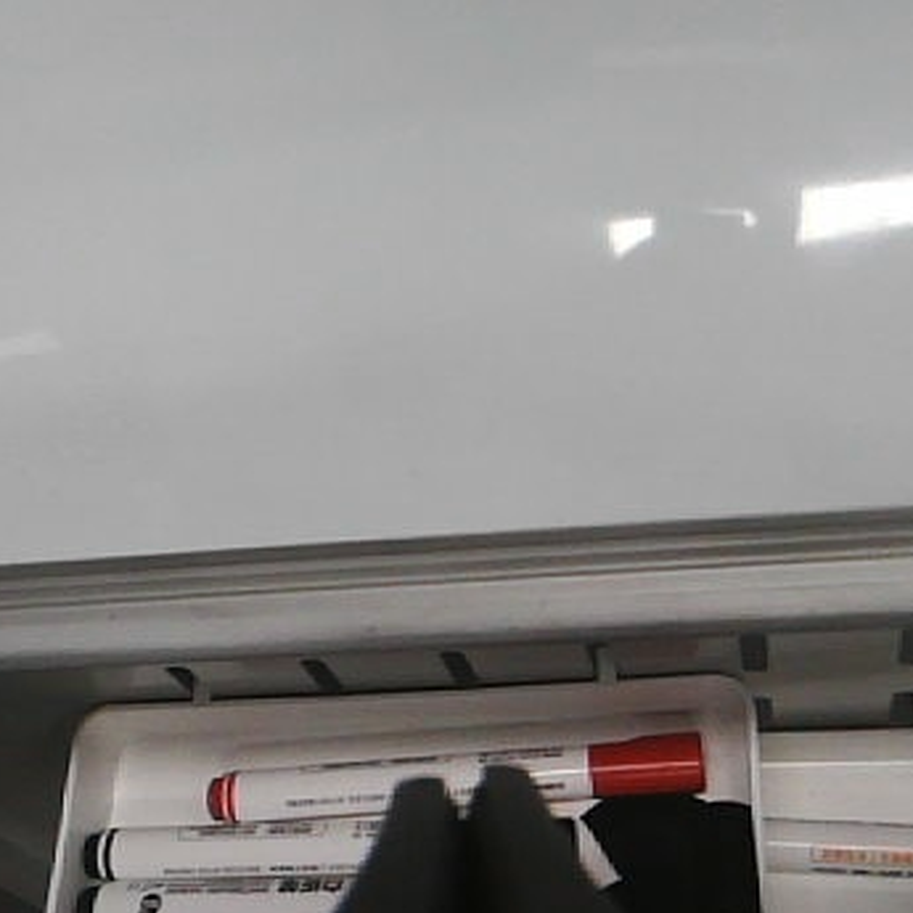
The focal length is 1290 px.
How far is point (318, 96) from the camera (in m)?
0.201
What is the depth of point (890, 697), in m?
0.364
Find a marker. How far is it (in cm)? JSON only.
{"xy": [657, 763], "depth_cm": 35.3}
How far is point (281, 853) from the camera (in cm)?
36.4
